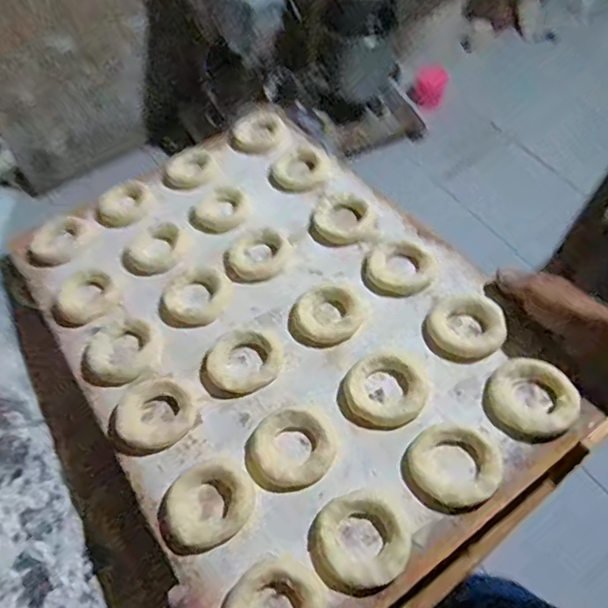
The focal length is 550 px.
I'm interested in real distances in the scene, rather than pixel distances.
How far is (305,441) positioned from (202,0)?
147.8 centimetres

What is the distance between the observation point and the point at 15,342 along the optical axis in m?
0.65

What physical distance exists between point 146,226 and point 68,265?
0.336 feet

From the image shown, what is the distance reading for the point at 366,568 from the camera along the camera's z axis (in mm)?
428

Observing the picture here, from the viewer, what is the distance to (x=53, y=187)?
6.352ft

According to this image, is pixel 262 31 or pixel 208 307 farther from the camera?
pixel 262 31

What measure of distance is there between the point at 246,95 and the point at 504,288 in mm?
1351

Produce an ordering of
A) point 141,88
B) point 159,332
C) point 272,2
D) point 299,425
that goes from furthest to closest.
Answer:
point 141,88
point 272,2
point 159,332
point 299,425

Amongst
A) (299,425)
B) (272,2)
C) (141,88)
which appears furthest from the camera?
(141,88)

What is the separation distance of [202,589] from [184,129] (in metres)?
1.73

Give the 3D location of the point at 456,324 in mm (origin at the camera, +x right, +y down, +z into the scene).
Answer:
(153, 21, 552)

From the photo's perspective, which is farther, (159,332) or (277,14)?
(277,14)

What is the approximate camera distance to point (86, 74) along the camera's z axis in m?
1.80

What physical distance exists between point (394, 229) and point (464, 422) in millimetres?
246

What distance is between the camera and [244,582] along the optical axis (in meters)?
0.43

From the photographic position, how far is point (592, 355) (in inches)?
20.50

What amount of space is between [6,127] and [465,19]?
164.1cm

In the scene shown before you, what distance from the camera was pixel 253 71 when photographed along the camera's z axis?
1.64 m

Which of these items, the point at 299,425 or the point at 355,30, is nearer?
the point at 299,425

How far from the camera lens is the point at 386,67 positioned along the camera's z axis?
6.364 ft

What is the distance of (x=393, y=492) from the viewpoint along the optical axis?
469mm

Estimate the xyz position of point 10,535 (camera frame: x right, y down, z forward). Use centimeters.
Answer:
(-28.8, 22.7, 53.7)

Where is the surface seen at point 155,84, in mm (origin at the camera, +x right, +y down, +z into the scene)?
(-500, -739, 1841)
